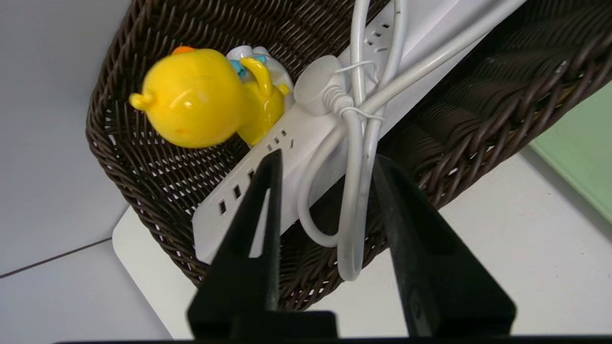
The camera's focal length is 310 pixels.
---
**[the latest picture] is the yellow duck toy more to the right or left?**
left

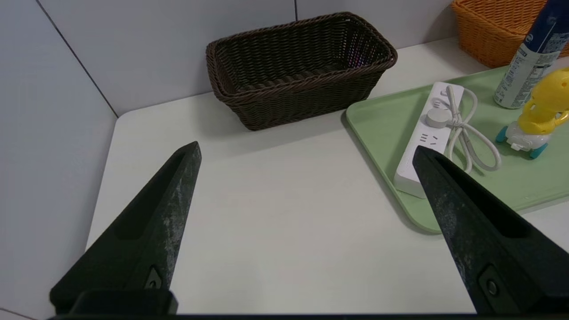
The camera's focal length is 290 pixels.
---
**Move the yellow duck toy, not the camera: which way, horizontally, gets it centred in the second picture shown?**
left

